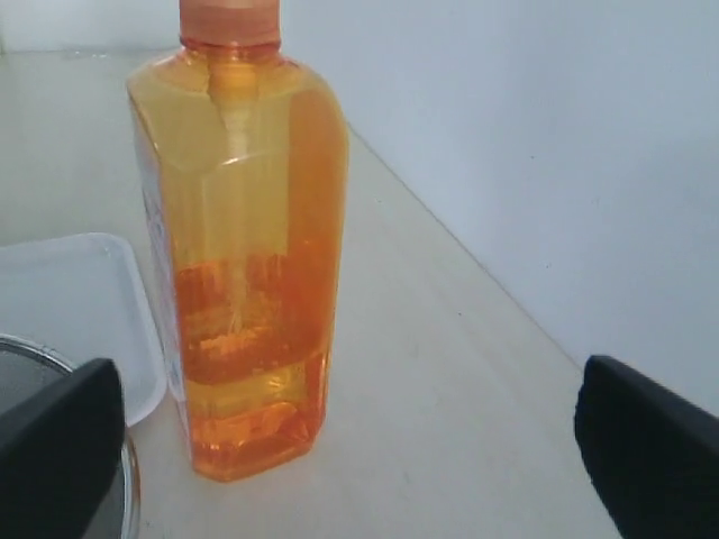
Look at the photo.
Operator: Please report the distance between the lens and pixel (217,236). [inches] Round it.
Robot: About 8 inches.
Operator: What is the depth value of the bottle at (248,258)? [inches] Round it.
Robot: It's roughly 9 inches from the lens.
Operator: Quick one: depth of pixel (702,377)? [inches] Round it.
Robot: Approximately 12 inches.
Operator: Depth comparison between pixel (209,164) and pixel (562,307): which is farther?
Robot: Pixel (562,307) is the farther one.
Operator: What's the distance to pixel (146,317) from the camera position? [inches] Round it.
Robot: Roughly 15 inches from the viewpoint.
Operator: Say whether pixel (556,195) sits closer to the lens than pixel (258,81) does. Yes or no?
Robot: No.
